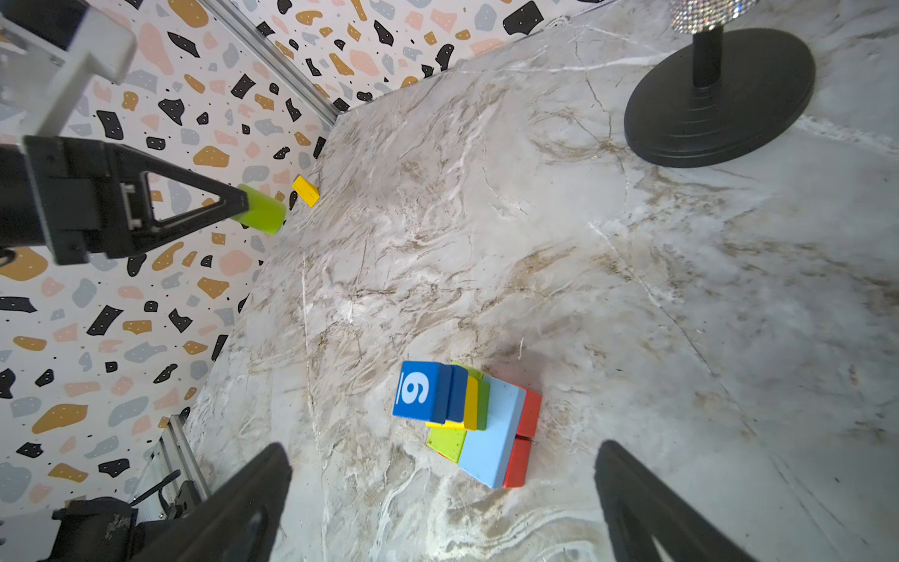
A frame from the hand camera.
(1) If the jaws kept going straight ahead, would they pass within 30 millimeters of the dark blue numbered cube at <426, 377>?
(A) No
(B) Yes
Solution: A
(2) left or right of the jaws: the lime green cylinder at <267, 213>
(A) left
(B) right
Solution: A
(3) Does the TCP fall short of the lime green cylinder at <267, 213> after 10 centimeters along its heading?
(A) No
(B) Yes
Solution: B
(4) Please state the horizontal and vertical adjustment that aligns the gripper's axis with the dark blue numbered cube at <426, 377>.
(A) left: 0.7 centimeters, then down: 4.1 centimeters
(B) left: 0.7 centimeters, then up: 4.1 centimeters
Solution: A
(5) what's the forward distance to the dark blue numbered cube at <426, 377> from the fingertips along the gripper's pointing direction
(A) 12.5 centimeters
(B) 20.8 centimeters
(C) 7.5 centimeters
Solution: C
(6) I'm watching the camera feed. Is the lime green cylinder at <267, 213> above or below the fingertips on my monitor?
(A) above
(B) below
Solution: A
